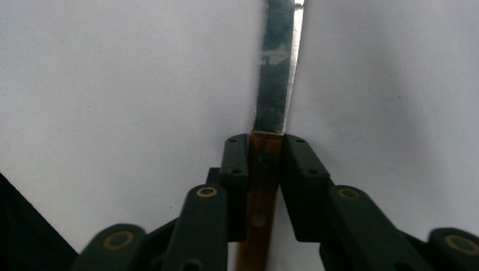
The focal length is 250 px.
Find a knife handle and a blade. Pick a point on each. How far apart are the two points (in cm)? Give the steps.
Knife handle: pixel (264, 141), depth ~ 8.1 cm
Blade: pixel (280, 51), depth ~ 8.0 cm
Gap across the image ~ 3.0 cm
Depth gap = 8.1 - 8.0 = 0.1 cm
Distance = sqrt(gap across the image**2 + depth gap**2) = sqrt(3.0**2 + 0.1**2) = 3.0 cm
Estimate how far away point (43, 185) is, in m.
0.106
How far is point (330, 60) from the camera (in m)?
0.095
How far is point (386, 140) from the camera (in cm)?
10.3
